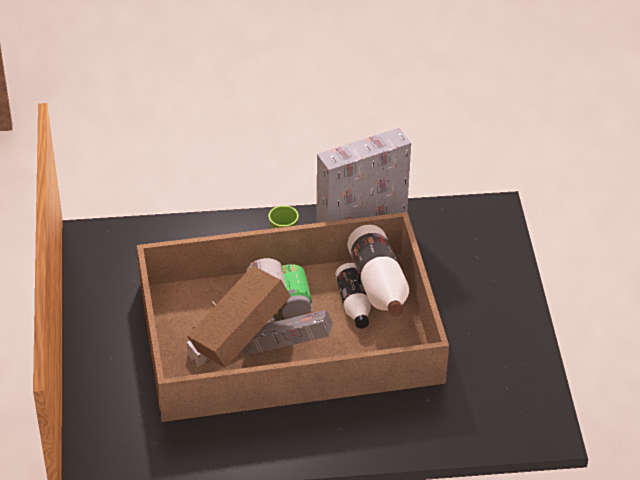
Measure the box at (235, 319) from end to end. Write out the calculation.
Physical size ~ 21.9 cm
Edges: (203, 354), (276, 277)
Size in the image = sqrt((276 - 203)**2 + (354 - 277)**2) = 106 px
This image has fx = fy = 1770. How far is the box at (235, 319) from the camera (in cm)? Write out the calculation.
Depth = focal length * physical size / size in the image = 1770 * 21.9 / 106 = 365.7 cm
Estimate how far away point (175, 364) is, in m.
3.748
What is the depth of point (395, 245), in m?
3.965
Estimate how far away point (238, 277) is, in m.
3.930
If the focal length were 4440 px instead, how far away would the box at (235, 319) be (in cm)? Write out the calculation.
Depth = focal length * physical size / size in the image = 4440 * 21.9 / 106 = 917.3 cm
